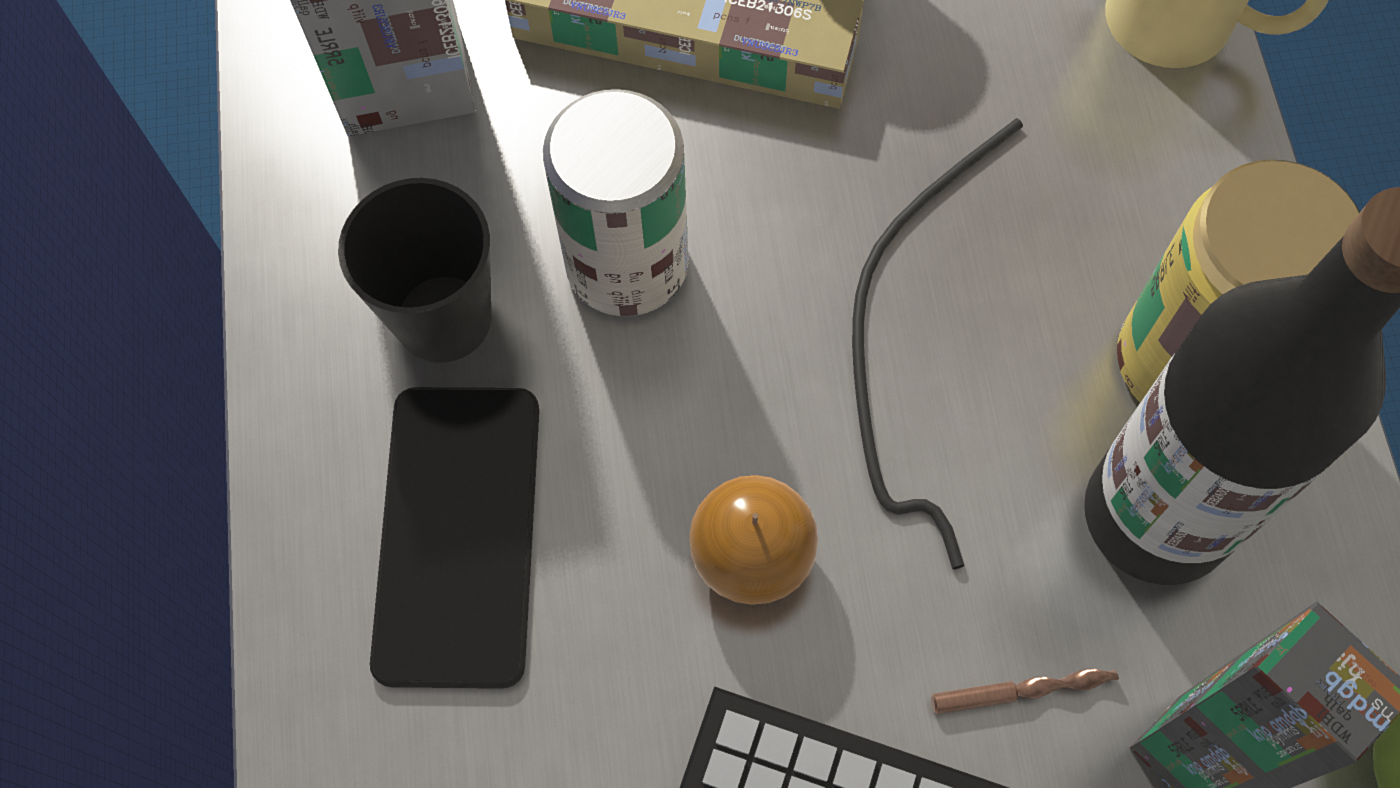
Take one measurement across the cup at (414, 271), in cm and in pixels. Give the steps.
True size ≈ 9.1 cm
Endpoints: (414, 178), (414, 355)
Apparent size = 355 − 178 = 177 px
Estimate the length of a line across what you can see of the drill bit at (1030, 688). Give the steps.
True size ≈ 9.0 cm
Endpoints: (932, 704), (1117, 674)
Apparent size = √((1117 − 932)² + (704 − 674)²) = 187 px
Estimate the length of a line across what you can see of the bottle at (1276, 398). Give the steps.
True size ≈ 7.4 cm
Endpoints: (1201, 315), (1333, 461)
Apparent size = √((1333 − 1201)² + (461 − 315)²) = 197 px
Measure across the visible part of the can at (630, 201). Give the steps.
True size ≈ 6.3 cm
Endpoints: (552, 206), (685, 199)
Apparent size = √((685 − 552)² + (206 − 199)²) = 133 px
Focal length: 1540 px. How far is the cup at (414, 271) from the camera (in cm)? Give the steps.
Distance = focal length × true size ÷ apparent size = 1540 × 9.1 ÷ 177 = 79.2 cm
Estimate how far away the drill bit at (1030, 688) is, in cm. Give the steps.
Distance = focal length × true size ÷ apparent size = 1540 × 9.0 ÷ 187 = 74.1 cm
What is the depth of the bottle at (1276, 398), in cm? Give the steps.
Distance = focal length × true size ÷ apparent size = 1540 × 7.4 ÷ 197 = 57.8 cm
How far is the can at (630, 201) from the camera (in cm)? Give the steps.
Distance = focal length × true size ÷ apparent size = 1540 × 6.3 ÷ 133 = 72.9 cm
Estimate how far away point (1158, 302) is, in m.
0.73
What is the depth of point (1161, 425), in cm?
64.2
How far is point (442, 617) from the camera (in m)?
0.75
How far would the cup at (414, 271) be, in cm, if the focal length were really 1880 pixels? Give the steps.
Distance = focal length × true size ÷ apparent size = 1880 × 9.1 ÷ 177 = 96.7 cm
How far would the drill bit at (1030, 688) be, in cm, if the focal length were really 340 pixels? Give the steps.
Distance = focal length × true size ÷ apparent size = 340 × 9.0 ÷ 187 = 16.4 cm
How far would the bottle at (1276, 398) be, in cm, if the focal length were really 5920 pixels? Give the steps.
Distance = focal length × true size ÷ apparent size = 5920 × 7.4 ÷ 197 = 222.4 cm
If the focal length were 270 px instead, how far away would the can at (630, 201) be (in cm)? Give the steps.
Distance = focal length × true size ÷ apparent size = 270 × 6.3 ÷ 133 = 12.8 cm
